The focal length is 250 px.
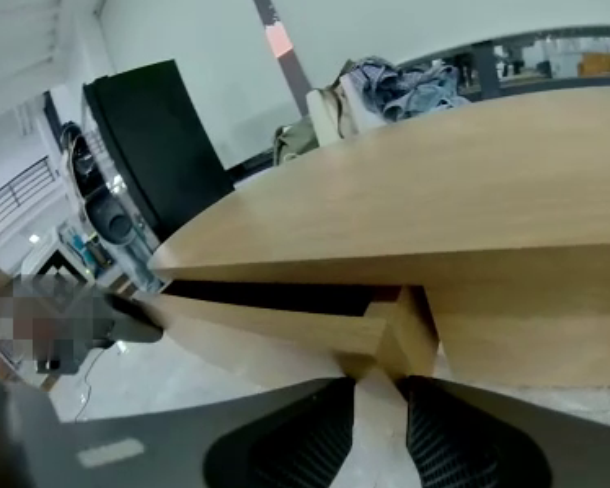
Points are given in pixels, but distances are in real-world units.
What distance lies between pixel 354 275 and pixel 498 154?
0.352 feet

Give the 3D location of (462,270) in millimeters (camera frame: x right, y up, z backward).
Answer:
(51, -8, -69)

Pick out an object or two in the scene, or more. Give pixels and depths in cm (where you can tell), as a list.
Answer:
- tabletop (556, 203): 6.1 cm
- drawer (282, 319)

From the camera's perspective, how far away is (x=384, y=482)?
1.006 ft

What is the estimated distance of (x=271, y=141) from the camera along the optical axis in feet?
4.503

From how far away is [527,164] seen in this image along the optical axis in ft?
0.284

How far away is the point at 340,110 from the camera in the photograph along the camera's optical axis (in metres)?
0.871

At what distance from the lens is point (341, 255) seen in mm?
98

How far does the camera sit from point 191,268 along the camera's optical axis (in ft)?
0.598

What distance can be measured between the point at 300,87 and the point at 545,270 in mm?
1352

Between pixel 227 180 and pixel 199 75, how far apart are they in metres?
0.826

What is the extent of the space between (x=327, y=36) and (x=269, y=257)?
3.884ft

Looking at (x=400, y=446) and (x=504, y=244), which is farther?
(x=400, y=446)

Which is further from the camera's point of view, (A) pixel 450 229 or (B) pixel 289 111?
(B) pixel 289 111

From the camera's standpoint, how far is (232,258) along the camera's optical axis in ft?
0.510

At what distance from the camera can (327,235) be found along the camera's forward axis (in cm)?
12.0

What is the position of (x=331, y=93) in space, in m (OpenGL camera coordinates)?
(0.074, 0.564, -0.860)

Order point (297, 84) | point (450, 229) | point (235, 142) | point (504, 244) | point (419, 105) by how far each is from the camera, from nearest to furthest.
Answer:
point (504, 244)
point (450, 229)
point (419, 105)
point (297, 84)
point (235, 142)
